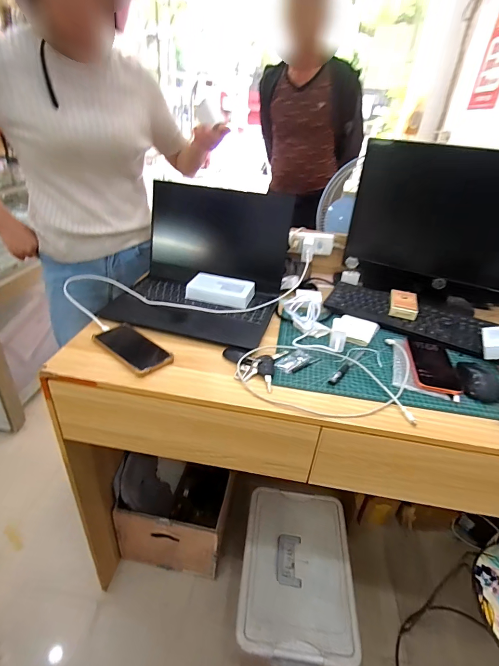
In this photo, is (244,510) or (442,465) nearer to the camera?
(442,465)

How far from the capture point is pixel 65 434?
67.9 cm

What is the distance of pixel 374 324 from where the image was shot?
0.802m

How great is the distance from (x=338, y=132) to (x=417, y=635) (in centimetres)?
177.8

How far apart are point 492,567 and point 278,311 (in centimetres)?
70.8

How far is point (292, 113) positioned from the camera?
150.9 centimetres

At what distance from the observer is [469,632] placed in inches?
37.08

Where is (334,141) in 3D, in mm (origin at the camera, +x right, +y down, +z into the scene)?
(372, -838, 1528)

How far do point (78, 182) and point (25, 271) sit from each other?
0.752 m

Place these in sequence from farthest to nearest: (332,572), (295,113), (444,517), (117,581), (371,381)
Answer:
(295,113), (444,517), (117,581), (332,572), (371,381)

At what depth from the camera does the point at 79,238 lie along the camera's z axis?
867mm

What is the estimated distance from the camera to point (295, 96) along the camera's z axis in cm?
146.6

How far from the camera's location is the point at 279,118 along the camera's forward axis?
1.539 metres

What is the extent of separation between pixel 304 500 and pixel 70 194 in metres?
1.054

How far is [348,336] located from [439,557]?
3.190 ft

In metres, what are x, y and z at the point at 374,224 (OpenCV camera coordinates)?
(0.363, -0.315, 1.017)

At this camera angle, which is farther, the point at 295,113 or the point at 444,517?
the point at 295,113

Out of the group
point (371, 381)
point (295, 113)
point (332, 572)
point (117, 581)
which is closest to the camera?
point (371, 381)

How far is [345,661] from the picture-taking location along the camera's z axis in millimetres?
761

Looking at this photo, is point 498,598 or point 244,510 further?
point 244,510

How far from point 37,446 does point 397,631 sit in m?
1.531

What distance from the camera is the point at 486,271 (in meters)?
0.892

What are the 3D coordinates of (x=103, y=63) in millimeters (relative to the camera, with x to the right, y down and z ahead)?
(-307, -568, 736)
